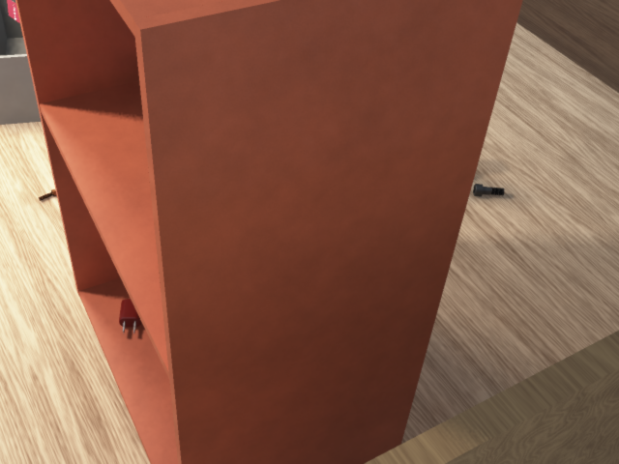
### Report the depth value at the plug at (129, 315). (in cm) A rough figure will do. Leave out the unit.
96

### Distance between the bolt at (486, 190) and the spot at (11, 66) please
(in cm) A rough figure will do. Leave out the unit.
73

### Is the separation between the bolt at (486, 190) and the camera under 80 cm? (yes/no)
no

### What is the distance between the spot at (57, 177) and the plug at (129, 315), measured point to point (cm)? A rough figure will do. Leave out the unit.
19

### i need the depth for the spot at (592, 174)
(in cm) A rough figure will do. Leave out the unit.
125

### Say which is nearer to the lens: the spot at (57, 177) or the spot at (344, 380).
spot at (344, 380)

